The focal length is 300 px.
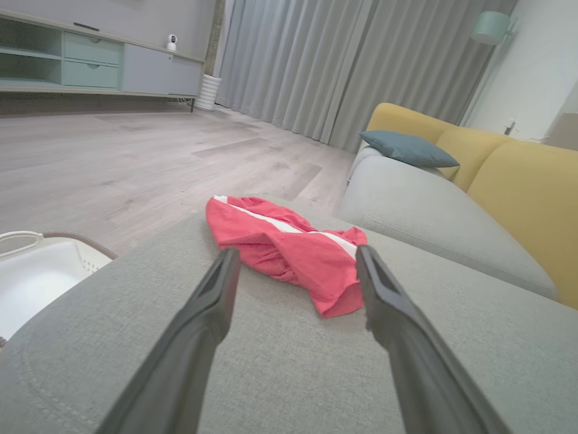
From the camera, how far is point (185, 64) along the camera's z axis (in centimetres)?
270.5

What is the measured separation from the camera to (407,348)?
0.065 meters

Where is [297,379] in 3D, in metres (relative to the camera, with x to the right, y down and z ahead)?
(0.007, 0.131, 0.230)

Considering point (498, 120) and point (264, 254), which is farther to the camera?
point (498, 120)

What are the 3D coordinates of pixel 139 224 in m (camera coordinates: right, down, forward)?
(-0.518, 0.027, 1.029)

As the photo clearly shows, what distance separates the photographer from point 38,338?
0.223 meters

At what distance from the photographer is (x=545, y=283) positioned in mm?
689

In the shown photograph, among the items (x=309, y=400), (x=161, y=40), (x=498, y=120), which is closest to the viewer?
(x=309, y=400)

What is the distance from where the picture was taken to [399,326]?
0.070 m

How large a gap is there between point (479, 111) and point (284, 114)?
226.3cm

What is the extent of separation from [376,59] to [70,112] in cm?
316.1

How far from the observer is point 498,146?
1.542m

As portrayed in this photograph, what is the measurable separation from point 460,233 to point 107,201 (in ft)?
3.869

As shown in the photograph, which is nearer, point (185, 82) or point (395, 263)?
point (395, 263)

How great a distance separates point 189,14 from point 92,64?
5.142 ft

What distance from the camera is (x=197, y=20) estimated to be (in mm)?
3105

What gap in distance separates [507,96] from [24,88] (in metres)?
3.290

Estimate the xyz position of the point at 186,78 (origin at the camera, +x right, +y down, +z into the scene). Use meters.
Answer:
(-0.958, -1.301, 2.816)

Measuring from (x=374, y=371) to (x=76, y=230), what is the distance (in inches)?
38.75

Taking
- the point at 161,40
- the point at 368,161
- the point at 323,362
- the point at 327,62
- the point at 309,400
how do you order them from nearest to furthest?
the point at 309,400
the point at 323,362
the point at 368,161
the point at 161,40
the point at 327,62

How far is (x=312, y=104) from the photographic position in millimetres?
3848

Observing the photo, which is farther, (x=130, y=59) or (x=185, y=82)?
(x=185, y=82)

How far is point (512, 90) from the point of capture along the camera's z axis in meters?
2.318
